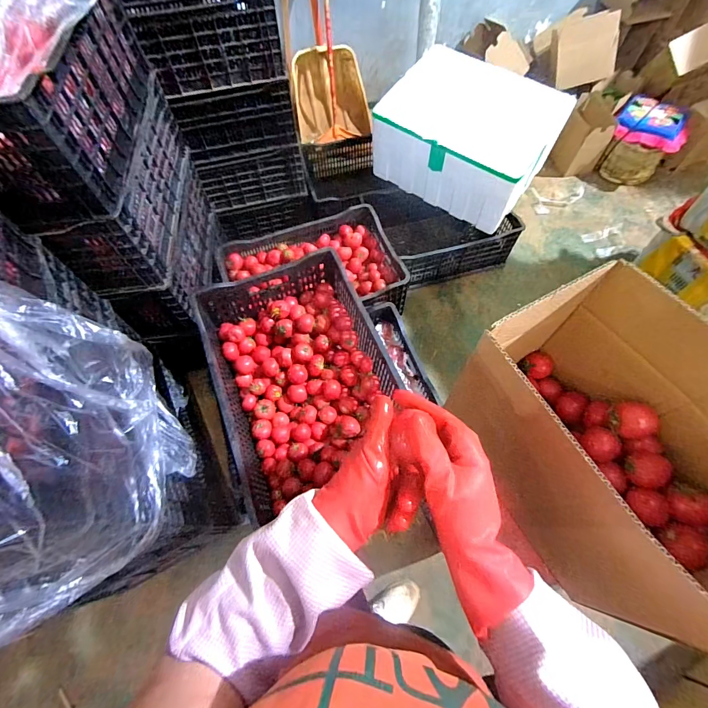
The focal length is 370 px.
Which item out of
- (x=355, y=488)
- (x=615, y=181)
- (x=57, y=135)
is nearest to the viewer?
(x=355, y=488)

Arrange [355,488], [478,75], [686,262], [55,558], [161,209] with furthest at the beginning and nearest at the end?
[478,75] → [686,262] → [161,209] → [55,558] → [355,488]

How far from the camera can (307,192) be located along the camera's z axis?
154.7 cm

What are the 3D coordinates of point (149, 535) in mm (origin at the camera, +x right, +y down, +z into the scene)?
(-348, 309, 622)

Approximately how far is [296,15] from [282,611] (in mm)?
2154

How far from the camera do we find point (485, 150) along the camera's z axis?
1.228m

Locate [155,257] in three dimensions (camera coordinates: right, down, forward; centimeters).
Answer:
(-47.2, -22.8, 86.8)

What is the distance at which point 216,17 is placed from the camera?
1001 mm

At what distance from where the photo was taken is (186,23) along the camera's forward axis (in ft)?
3.255

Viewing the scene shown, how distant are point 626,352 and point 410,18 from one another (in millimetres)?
1946

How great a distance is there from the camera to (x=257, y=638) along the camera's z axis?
12.24 inches

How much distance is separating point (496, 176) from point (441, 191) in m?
0.229

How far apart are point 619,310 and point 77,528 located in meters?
0.746

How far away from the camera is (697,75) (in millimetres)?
1538

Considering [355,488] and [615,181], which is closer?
[355,488]

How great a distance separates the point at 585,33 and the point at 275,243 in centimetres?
167.2

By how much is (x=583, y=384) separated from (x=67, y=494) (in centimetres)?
74.3

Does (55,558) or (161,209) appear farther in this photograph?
(161,209)

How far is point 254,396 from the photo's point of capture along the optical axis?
94.0 centimetres

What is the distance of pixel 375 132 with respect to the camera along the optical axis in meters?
1.369

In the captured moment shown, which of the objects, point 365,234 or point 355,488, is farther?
point 365,234

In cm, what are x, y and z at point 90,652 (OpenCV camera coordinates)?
(-72.0, 81.5, 99.7)

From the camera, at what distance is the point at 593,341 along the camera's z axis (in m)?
0.523
